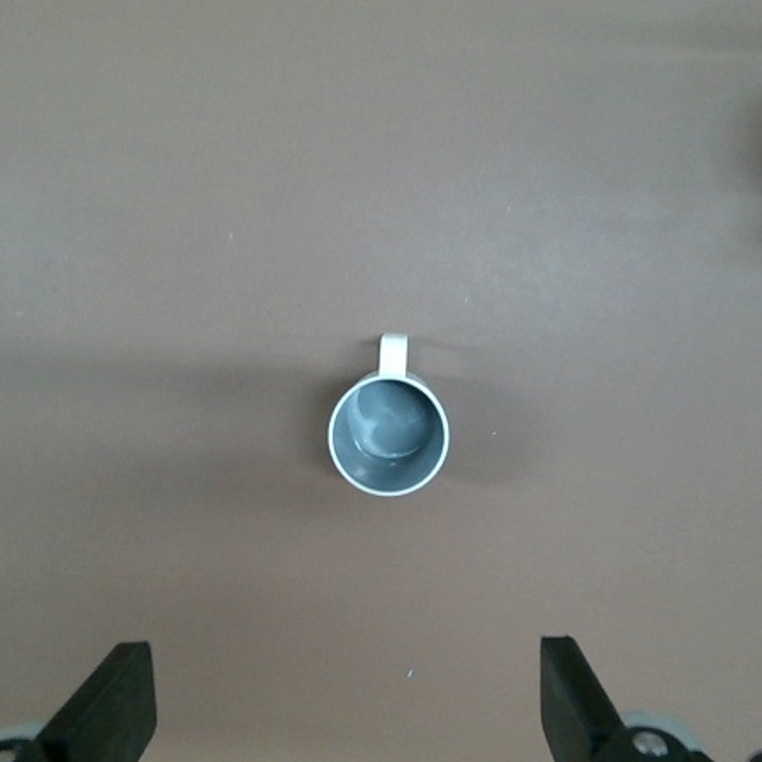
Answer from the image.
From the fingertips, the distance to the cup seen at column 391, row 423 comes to 367 mm.
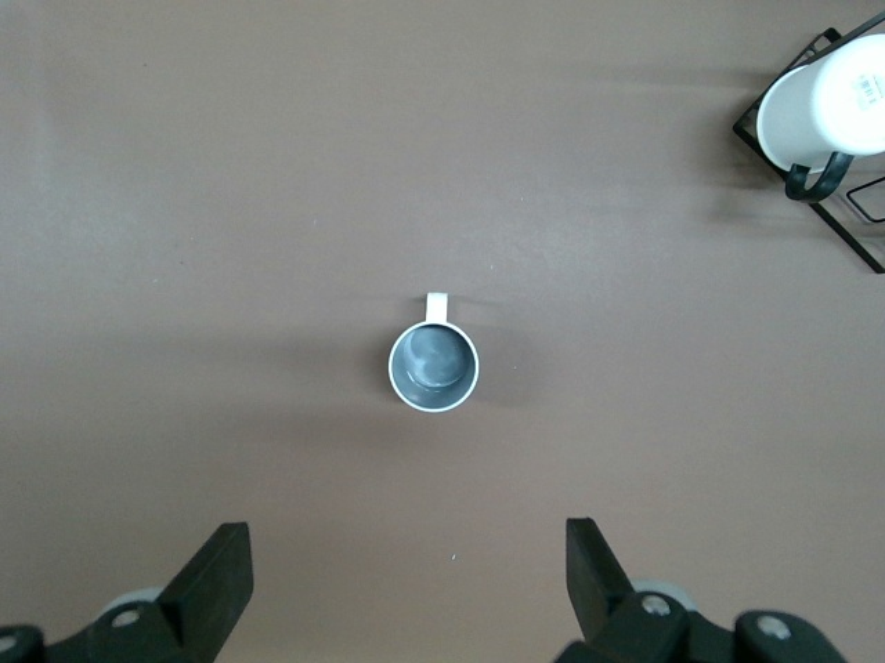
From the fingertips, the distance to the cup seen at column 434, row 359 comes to 404 mm.
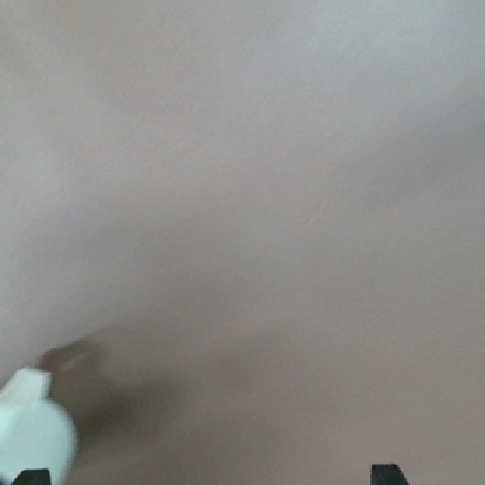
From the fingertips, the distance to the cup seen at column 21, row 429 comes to 222 mm.
